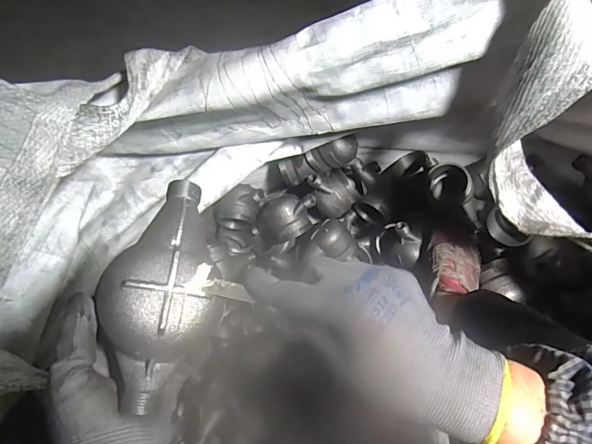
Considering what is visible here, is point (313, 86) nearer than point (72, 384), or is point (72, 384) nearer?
point (72, 384)

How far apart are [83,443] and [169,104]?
1.265 ft

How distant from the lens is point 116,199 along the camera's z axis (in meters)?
0.706

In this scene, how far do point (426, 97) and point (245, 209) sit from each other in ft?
1.348

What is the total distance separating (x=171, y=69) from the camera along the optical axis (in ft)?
1.848

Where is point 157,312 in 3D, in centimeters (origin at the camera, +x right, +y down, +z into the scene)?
(-8.5, 5.6, 27.4)

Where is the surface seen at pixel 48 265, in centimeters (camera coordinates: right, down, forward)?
(-33.2, 5.9, 60.8)

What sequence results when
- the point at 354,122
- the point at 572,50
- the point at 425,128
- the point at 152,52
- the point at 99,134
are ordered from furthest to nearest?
the point at 425,128 > the point at 354,122 > the point at 152,52 > the point at 99,134 > the point at 572,50

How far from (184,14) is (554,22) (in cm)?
144.8

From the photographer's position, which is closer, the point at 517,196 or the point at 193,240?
the point at 193,240

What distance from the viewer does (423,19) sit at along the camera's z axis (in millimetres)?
484

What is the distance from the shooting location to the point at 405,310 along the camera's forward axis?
25.4 centimetres

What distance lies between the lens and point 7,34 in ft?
4.667

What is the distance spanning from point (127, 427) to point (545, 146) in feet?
2.399

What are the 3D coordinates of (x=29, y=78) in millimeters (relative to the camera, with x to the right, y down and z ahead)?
(-854, -465, 1458)

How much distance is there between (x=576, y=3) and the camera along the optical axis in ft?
1.314

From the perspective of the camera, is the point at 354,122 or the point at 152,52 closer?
the point at 152,52

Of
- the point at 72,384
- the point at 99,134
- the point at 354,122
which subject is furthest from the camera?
the point at 354,122

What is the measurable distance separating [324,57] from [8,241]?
1.385 feet

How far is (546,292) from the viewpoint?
674 mm

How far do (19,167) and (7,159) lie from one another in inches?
0.61

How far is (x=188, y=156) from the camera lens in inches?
28.19

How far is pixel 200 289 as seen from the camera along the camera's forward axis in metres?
0.289
